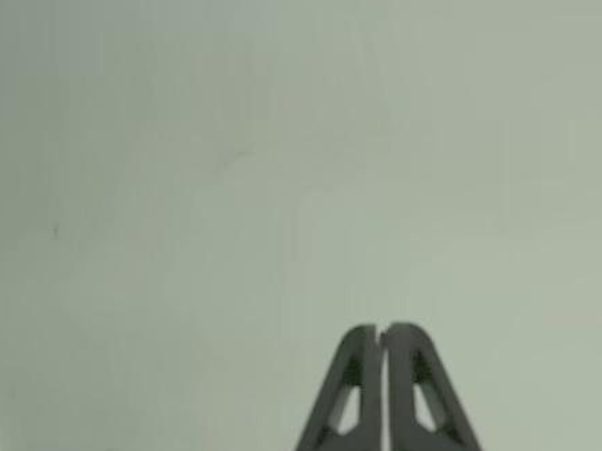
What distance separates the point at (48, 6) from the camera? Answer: About 0.59 m.
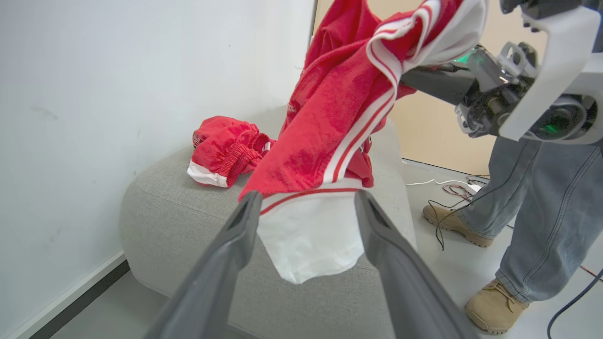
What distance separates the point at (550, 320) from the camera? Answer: About 0.63 m.
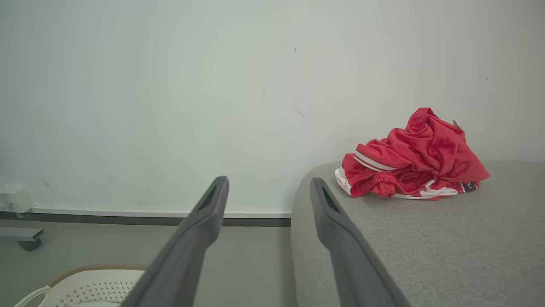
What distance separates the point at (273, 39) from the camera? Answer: About 0.53 m.
